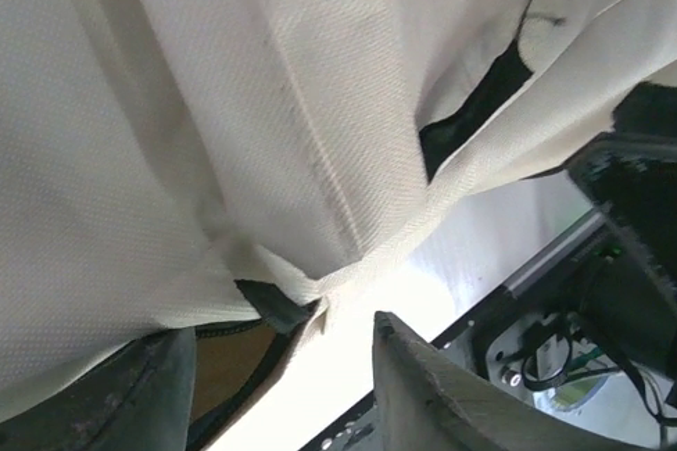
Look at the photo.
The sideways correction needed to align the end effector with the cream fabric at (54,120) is 0.038 m left.
